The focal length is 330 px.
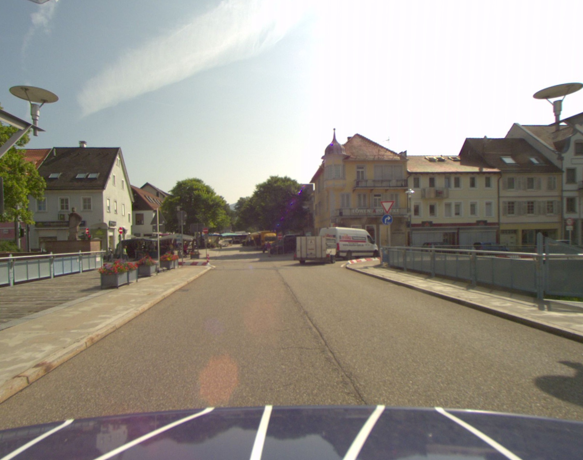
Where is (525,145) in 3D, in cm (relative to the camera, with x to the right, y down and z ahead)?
(2991, -1089, 4545)

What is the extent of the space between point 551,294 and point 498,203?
37.6 m

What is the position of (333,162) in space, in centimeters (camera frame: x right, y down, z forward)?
(447, -737, 3699)

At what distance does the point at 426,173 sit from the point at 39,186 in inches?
1437

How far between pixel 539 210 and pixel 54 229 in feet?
177

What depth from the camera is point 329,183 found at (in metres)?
37.3

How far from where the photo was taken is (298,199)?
4198cm

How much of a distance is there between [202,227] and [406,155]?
24811 millimetres

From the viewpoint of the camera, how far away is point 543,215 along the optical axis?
40991mm

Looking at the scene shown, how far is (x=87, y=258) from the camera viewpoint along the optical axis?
1582 cm

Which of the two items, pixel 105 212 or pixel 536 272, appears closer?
pixel 536 272

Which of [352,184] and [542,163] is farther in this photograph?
[542,163]

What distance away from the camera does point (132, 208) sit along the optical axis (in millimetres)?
44609

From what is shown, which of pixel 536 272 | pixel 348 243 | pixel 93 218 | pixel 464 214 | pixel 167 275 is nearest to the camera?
pixel 536 272

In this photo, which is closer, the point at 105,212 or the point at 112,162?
the point at 105,212

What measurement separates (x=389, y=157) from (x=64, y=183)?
3546 centimetres

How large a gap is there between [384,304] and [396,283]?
322 centimetres

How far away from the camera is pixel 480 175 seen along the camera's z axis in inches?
1569

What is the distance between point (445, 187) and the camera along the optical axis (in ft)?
129

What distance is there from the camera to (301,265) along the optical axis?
2139 cm

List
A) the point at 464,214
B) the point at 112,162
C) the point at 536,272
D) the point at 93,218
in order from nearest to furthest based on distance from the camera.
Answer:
1. the point at 536,272
2. the point at 93,218
3. the point at 112,162
4. the point at 464,214

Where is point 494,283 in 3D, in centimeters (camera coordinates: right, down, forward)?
(533, 143, 915)

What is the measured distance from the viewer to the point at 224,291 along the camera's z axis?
35.1ft
